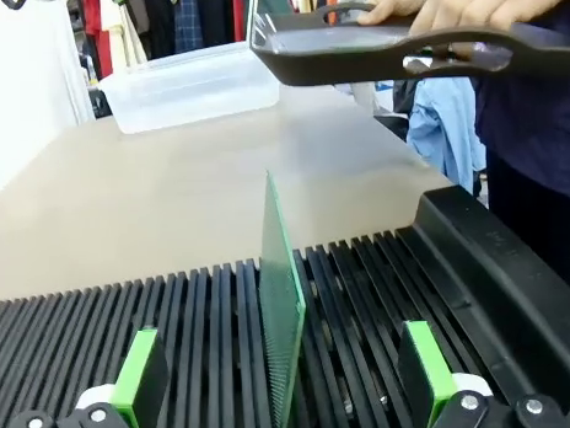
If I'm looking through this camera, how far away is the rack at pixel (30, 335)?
0.257 m.
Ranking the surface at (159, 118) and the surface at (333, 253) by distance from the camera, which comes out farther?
The surface at (159, 118).
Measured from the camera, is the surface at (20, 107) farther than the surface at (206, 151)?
Yes.
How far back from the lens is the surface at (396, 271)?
0.274 m.
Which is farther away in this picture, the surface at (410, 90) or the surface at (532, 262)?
The surface at (410, 90).
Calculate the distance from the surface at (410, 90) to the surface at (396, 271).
1.977 m.
